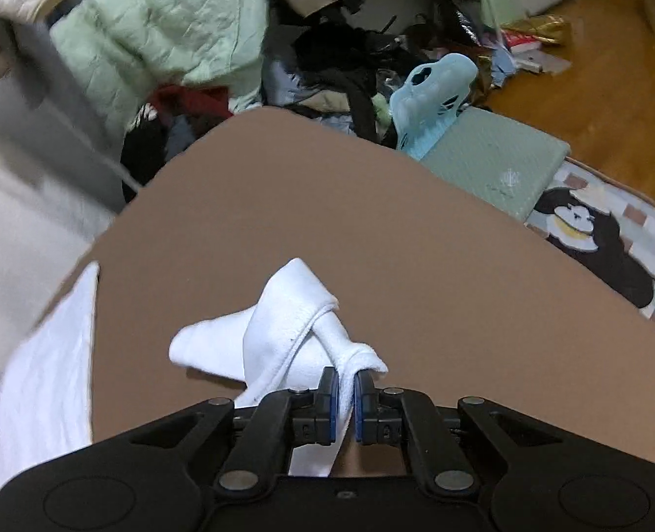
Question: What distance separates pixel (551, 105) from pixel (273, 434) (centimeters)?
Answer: 132.2

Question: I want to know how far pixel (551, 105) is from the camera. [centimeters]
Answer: 96.6

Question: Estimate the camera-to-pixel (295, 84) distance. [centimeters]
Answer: 97.2

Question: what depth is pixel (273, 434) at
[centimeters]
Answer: 7.1

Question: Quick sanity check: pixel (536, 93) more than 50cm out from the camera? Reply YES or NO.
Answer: YES.

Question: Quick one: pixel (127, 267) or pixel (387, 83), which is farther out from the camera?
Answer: pixel (387, 83)

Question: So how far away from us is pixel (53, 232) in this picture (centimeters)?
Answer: 68.3

